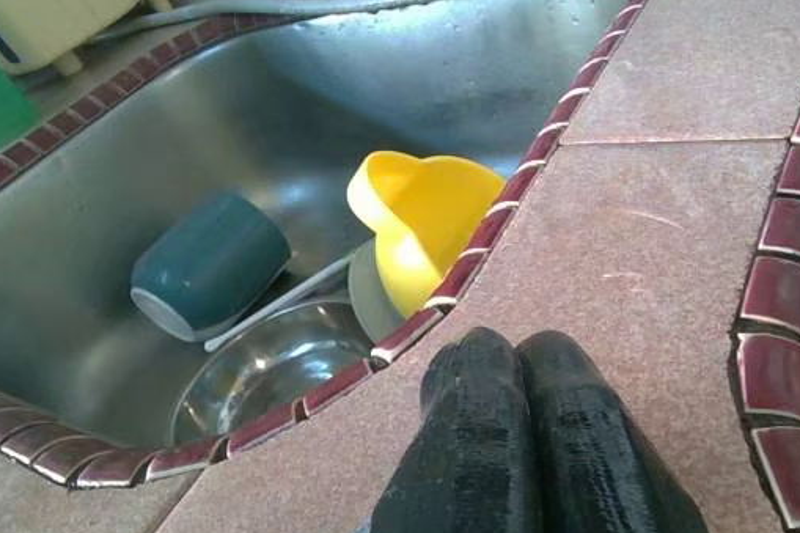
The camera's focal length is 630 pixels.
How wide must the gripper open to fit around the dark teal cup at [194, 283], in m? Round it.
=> 0.11 meters.
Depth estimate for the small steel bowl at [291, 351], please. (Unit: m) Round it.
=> 0.40 meters.
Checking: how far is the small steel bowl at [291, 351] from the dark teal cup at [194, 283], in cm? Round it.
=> 9 centimeters.
